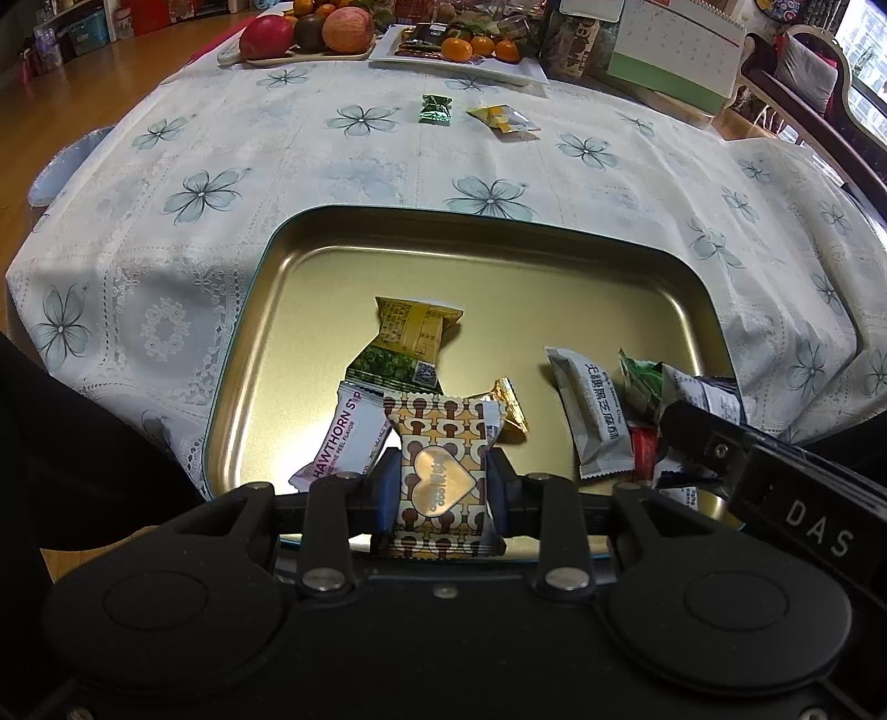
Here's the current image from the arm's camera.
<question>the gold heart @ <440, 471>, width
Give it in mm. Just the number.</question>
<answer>21</answer>
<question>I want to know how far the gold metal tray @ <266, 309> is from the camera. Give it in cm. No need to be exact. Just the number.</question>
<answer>24</answer>
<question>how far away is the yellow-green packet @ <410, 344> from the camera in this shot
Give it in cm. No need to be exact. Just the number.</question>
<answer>21</answer>
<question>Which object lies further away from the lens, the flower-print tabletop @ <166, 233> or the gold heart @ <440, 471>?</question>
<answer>flower-print tabletop</answer>
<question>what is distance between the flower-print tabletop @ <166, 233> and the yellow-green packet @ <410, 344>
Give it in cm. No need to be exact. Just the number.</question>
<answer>23</answer>
